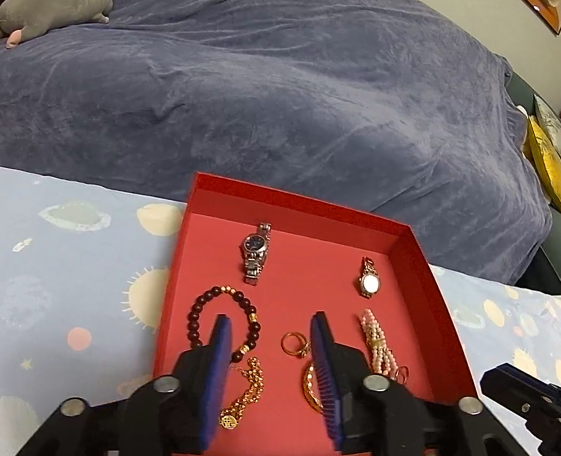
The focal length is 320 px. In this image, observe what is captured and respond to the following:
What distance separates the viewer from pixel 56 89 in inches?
21.88

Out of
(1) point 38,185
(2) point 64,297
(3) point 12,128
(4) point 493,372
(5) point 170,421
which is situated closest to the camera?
(5) point 170,421

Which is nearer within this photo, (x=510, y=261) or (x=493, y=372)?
(x=493, y=372)

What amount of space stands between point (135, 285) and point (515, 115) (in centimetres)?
168.4

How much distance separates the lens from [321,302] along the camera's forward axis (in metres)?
0.281

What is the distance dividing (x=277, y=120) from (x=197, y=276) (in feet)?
1.685

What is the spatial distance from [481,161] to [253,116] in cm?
77.8

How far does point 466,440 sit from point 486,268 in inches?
43.57

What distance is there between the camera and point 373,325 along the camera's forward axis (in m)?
0.262

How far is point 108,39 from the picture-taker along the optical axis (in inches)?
25.23

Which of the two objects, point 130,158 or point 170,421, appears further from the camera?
point 130,158

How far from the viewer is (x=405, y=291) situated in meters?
0.321

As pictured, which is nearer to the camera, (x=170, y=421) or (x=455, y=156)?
(x=170, y=421)

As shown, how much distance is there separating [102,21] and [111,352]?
1.123 m

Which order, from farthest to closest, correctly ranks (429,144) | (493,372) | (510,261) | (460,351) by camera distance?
(510,261), (429,144), (460,351), (493,372)

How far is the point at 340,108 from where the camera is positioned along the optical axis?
737mm

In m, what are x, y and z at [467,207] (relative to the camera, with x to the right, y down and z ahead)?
(0.565, -0.068, 0.837)

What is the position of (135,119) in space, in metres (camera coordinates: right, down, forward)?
(-0.325, -0.248, 0.633)

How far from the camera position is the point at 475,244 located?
0.886 meters

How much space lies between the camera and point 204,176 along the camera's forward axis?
28.3cm

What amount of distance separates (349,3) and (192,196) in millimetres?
1086

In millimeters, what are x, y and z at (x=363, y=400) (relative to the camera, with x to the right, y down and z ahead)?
(22, 45, 72)

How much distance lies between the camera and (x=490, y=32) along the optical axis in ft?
3.793
